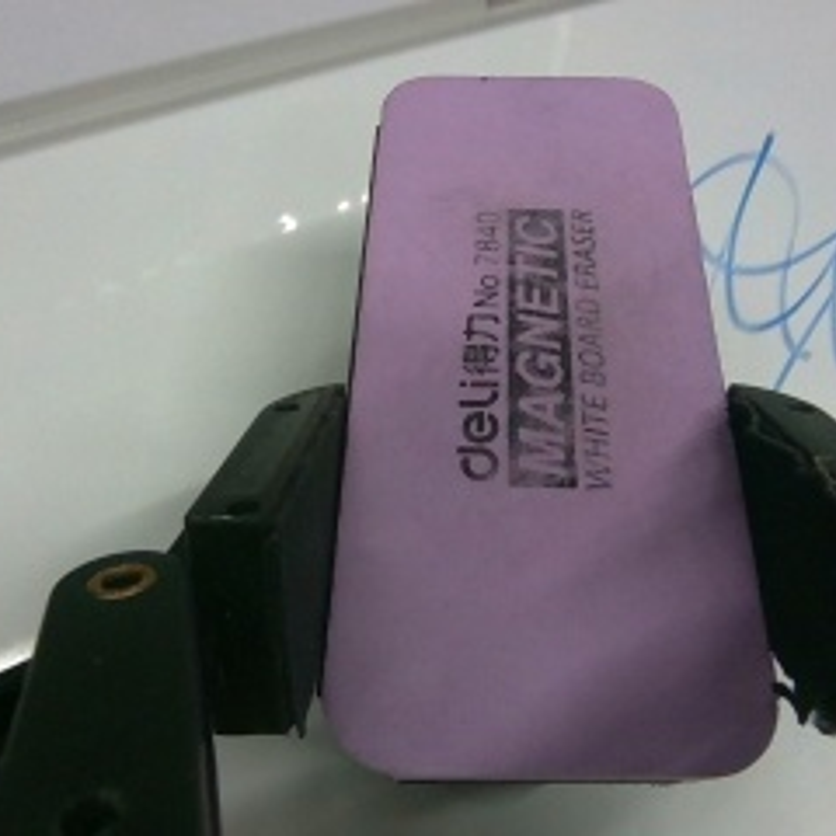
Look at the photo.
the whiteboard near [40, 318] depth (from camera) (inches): 6
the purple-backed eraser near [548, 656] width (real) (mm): 47
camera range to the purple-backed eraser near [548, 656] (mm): 83
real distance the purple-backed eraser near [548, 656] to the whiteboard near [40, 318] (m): 0.13
